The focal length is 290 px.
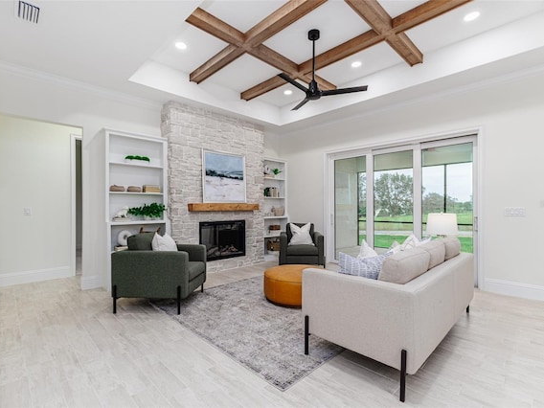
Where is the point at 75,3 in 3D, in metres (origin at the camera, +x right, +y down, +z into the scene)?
(-1.75, -1.78, 2.56)

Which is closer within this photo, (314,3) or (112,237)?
(314,3)

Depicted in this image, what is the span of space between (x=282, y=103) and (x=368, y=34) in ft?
8.77

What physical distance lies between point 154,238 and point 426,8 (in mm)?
3913

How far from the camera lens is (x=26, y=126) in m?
4.58

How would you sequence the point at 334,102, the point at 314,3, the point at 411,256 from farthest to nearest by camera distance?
the point at 334,102, the point at 314,3, the point at 411,256

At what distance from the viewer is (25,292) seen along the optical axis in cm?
397

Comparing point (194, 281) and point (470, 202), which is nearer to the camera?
point (194, 281)

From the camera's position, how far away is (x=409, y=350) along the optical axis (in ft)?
5.80

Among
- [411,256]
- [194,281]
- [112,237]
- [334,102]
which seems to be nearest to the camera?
[411,256]

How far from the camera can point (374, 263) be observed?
217cm

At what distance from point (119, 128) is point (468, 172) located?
5379 millimetres

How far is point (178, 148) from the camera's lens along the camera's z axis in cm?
482

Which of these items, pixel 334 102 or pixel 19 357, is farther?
pixel 334 102

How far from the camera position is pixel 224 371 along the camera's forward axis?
2.11 meters

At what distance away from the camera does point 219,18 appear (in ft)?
10.7

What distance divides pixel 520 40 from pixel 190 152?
464cm

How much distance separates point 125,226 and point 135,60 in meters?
2.34

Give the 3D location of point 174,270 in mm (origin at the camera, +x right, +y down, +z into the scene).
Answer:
(-1067, 730, 3180)

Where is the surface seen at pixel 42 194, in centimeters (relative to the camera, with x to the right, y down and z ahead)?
(-375, -15, 471)

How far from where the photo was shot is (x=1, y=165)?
14.3 ft

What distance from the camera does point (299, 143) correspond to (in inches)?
259

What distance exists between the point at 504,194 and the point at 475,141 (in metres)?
0.88
